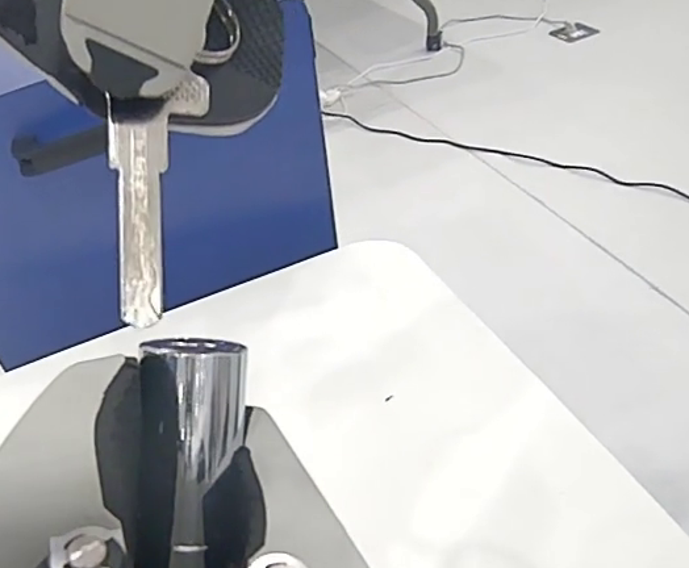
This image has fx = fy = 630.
**Question:** Which is the more faraway one, the lock @ x=190, y=509 or the table @ x=571, y=533?
**Answer:** the table

**Question:** Is the gap between the camera and the point at x=488, y=266 smaller than 240 centimeters?
**Answer:** yes

**Question:** Out of the key @ x=136, y=236 and the point at x=0, y=426, which is closer in?
**Answer:** the key @ x=136, y=236

**Question:** Which of these is closer to the viewer: the point at x=280, y=389 or the point at x=321, y=214?
**Answer:** the point at x=280, y=389

**Question:** Tell me the distance between the camera and the keyhole @ x=190, y=354.
**Answer:** 10.5 centimeters

**Question:** What's the distance from my viewpoint to the point at x=591, y=1?
**Answer:** 284.9 centimeters

**Question:** Let me know the depth of the point at x=97, y=431.
**Answer:** 9.0 centimeters

